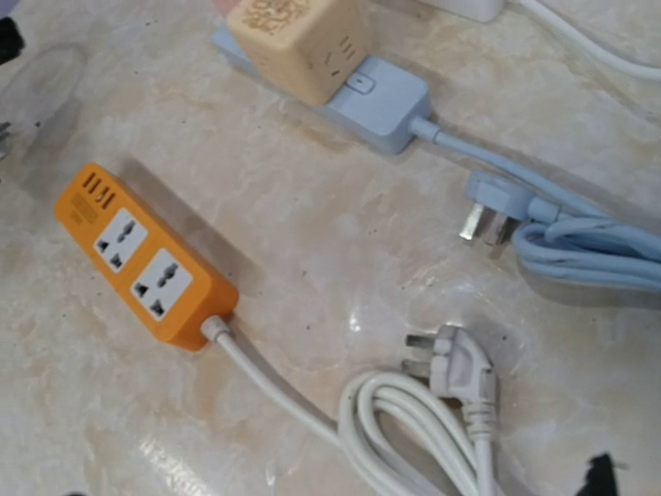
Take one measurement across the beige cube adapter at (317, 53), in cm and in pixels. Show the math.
Physical span ≈ 7.1 cm
Opposite edges: (247, 53), (367, 53)
Apparent span = 367 - 247 = 120 px
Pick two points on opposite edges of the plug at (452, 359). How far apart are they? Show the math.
Physical span ≈ 3.3 cm
Opposite edges: (446, 397), (458, 327)
Apparent span = √((458 - 446)² + (397 - 327)²) = 71 px
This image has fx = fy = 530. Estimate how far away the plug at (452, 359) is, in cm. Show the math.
Distance from the camera = focal length · physical span / apparent span = 530 · 3.3 / 71 = 24.6 cm
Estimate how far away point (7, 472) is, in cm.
33.3
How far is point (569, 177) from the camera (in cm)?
27.4
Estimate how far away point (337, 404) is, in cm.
27.5
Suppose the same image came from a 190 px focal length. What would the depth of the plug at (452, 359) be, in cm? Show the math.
Distance from the camera = focal length · physical span / apparent span = 190 · 3.3 / 71 = 8.8 cm
